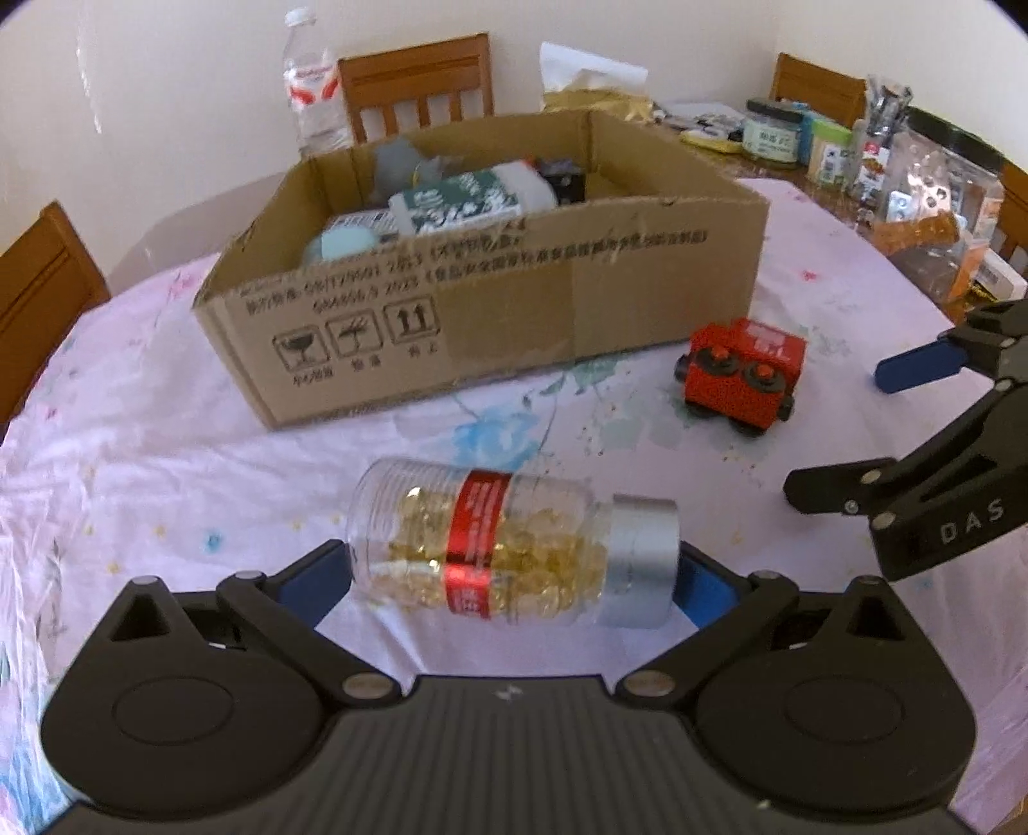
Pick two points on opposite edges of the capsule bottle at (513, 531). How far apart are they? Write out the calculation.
Real size ≈ 4.1 cm
Edges: (503, 620), (521, 474)
Size in pixels = √((521 - 503)² + (620 - 474)²) = 147 px
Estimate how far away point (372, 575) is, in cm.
12.5
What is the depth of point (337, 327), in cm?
17.9
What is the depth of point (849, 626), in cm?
6.6
